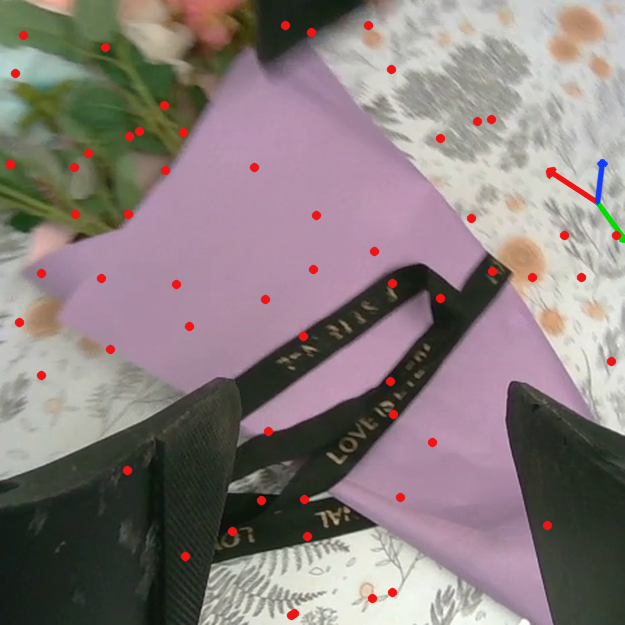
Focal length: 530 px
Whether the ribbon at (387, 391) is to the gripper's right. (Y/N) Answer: Y.
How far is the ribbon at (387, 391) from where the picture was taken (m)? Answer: 0.332
